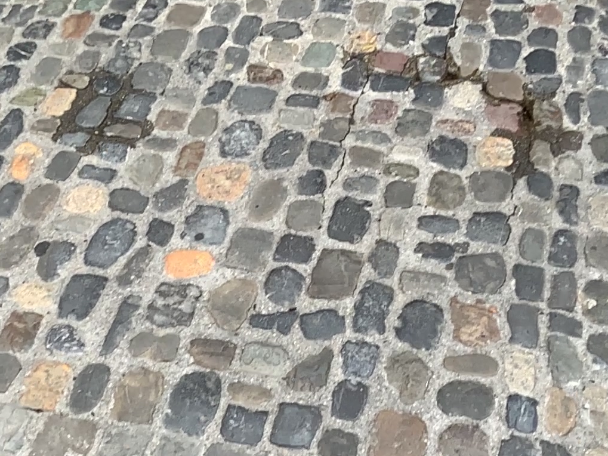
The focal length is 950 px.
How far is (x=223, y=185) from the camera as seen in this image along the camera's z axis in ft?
6.96

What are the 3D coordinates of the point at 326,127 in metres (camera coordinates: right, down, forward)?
(0.05, -0.24, 2.26)

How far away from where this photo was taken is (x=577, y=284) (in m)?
1.89

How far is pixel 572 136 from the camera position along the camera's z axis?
2.21 meters

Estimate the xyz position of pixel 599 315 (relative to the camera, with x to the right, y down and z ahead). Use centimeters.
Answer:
(57, 17, 183)

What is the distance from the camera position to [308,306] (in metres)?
1.87

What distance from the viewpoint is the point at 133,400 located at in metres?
1.73

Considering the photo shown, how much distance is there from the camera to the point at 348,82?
2.38 metres

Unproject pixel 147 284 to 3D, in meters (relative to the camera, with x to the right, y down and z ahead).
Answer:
(-0.32, 0.11, 1.92)

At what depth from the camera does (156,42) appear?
2526 millimetres

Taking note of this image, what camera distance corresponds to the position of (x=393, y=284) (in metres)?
1.90

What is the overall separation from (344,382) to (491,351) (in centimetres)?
29

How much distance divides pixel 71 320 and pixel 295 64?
93 centimetres

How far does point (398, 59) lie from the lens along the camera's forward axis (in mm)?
2438
